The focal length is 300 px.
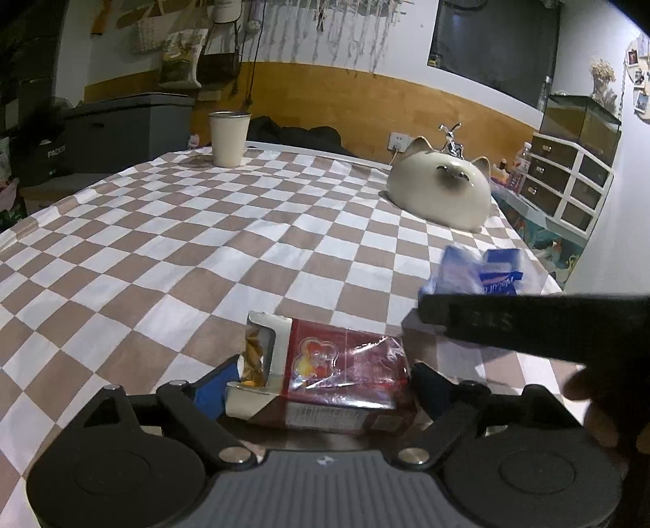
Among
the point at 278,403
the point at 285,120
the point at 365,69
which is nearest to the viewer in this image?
the point at 278,403

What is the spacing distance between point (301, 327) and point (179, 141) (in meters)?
1.53

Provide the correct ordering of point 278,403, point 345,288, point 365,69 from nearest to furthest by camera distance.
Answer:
point 278,403, point 345,288, point 365,69

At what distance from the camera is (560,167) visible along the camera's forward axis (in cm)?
72.2

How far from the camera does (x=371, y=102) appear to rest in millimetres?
1167

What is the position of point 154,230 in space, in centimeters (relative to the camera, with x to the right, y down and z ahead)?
(-17.8, -6.9, 27.6)

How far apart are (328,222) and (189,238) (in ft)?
0.53

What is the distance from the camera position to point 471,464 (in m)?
0.05

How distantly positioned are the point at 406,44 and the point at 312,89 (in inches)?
19.75

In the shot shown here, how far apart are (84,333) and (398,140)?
1.41m

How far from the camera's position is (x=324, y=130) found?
3.896 feet

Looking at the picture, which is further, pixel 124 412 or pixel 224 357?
pixel 224 357

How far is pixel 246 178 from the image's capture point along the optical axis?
0.45 meters

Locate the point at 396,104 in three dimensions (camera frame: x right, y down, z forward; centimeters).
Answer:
(32.8, -86.9, 115.3)

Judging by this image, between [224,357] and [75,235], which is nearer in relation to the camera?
[224,357]

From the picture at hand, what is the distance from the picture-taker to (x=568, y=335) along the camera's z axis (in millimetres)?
63

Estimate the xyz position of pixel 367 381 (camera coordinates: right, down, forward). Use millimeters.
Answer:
(19, 38, 130)

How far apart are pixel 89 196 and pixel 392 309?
44.5 cm

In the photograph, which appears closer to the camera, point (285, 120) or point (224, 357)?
point (224, 357)

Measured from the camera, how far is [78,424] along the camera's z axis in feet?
0.20

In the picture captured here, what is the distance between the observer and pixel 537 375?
0.19 m

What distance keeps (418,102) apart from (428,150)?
1.01 m

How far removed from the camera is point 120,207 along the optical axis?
0.31 metres
